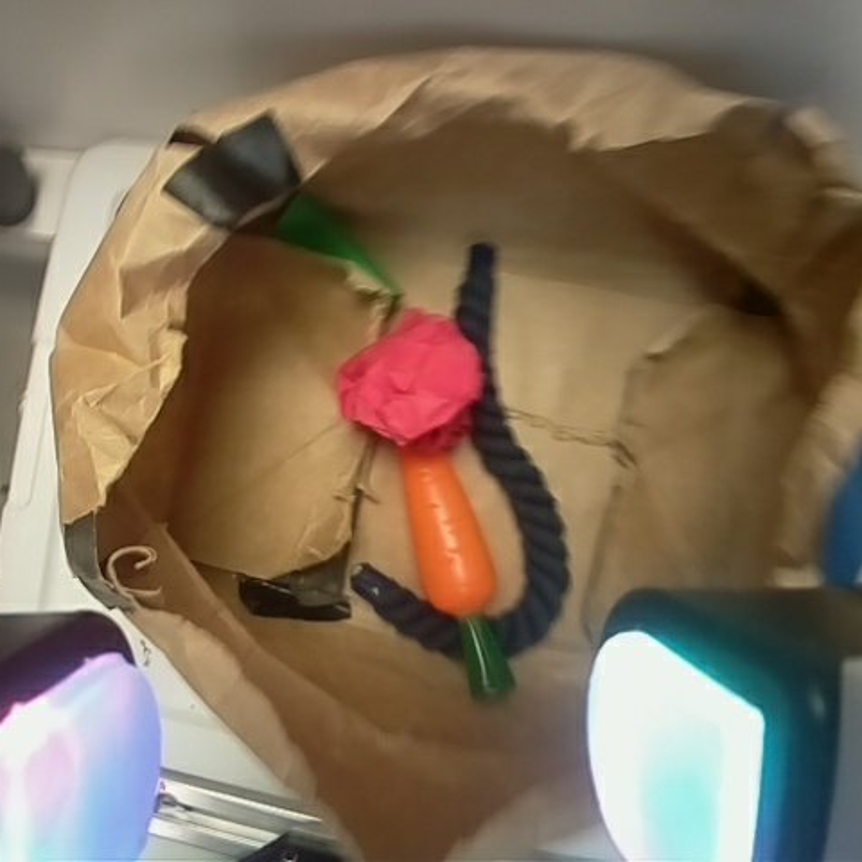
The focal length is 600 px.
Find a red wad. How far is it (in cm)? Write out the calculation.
Pixel: (413, 381)
Edges: (384, 437), (448, 318)
Apparent size = √((448 - 384)² + (437 - 318)²) = 135 px
True size ≈ 4.8 cm
Distance from the camera = focal length · true size / apparent size = 600 · 4.8 / 135 = 21.3 cm
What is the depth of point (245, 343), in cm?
26.4
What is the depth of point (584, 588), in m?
0.237
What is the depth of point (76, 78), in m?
0.241
